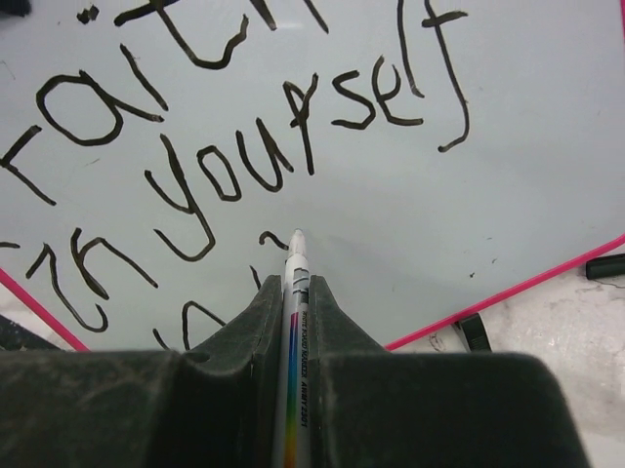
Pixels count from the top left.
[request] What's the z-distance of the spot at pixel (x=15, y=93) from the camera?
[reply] 17.1cm
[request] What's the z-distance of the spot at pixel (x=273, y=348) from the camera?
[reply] 9.9cm
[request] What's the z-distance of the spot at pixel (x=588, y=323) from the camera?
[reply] 24.5cm
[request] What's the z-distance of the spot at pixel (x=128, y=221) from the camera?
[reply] 20.1cm
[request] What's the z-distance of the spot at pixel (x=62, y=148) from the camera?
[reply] 18.3cm
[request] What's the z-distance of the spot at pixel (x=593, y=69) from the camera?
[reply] 18.8cm
